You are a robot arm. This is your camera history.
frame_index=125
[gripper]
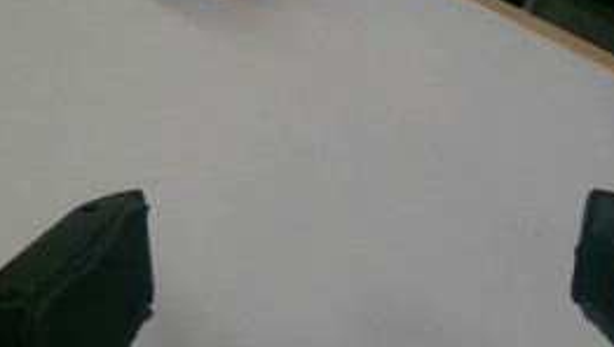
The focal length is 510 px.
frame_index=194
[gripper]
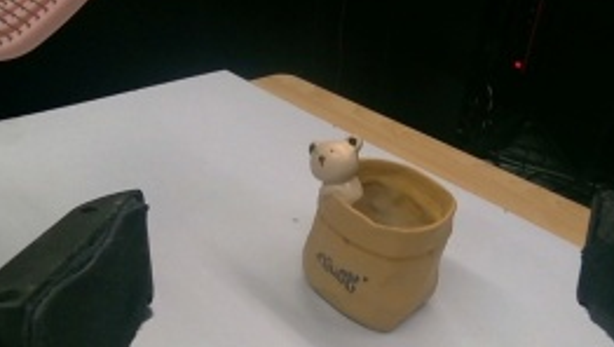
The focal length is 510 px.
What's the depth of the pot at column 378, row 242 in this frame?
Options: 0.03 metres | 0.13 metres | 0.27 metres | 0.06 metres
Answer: 0.27 metres
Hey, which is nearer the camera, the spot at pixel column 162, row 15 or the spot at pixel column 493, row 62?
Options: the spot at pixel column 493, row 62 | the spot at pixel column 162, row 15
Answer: the spot at pixel column 162, row 15
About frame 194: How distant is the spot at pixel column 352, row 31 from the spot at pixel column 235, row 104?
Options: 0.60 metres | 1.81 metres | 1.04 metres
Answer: 1.04 metres
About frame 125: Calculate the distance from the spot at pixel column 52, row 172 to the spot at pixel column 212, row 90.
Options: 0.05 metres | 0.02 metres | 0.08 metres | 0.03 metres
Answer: 0.08 metres
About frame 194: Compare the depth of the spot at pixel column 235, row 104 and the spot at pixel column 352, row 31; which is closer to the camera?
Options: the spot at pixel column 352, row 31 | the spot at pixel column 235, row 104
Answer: the spot at pixel column 235, row 104
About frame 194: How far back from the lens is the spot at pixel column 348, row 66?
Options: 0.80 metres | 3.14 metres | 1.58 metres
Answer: 1.58 metres
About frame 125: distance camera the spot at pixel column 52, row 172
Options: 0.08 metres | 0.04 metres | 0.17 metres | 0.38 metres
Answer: 0.17 metres
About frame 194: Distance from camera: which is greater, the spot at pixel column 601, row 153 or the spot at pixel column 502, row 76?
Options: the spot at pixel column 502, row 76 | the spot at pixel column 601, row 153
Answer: the spot at pixel column 502, row 76
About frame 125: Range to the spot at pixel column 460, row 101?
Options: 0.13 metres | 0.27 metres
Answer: 0.27 metres
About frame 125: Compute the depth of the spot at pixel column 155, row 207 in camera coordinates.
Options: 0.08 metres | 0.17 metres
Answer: 0.17 metres
